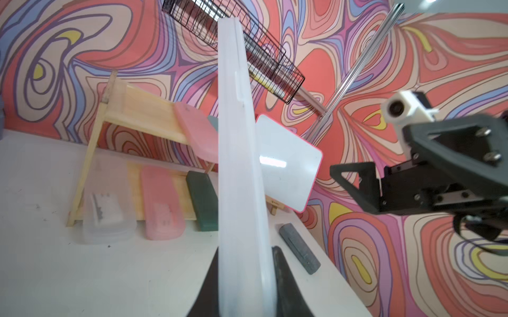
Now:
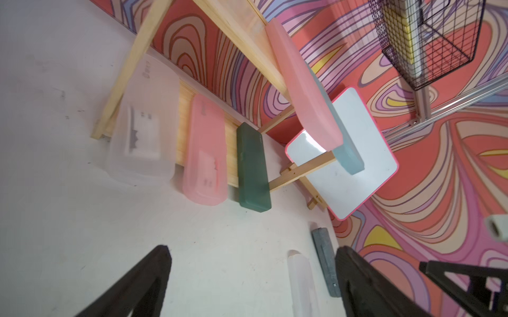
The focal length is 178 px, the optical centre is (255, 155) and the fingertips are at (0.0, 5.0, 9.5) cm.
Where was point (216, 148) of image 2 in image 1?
[168, 197]
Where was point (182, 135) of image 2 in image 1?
[139, 199]
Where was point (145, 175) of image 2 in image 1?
[114, 232]
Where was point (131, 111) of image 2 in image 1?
[93, 196]
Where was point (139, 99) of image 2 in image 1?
[97, 186]
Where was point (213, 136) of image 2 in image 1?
[163, 190]
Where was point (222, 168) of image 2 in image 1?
[177, 209]
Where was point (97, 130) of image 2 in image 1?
[70, 218]
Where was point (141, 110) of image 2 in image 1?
[100, 192]
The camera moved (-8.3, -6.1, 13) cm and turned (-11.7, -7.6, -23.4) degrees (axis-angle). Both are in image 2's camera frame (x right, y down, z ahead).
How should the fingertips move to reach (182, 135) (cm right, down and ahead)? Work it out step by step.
Same point in image 1: (139, 199)
Lens distortion: small, but non-square pixels can throw off triangulation
Depth: about 30.8 cm
Right of the camera: about -12.6 cm
Down from the camera: about -3.3 cm
From the fingertips = (right, down, depth) - fingertips = (-12.6, -3.3, 30.8) - (0.0, 5.0, 9.5) = (-12.6, -8.3, 21.3) cm
Between the fingers? no
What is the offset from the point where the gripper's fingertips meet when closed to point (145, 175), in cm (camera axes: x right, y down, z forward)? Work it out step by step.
Same point in image 1: (114, 232)
Lens distortion: small, but non-square pixels can throw off triangulation
Depth: about 22.0 cm
Right of the camera: about -13.6 cm
Down from the camera: about 2.2 cm
From the fingertips = (right, down, depth) - fingertips = (-13.6, 2.2, 22.0) - (0.0, 5.0, 9.5) = (-13.6, -2.8, 12.5) cm
Between the fingers? no
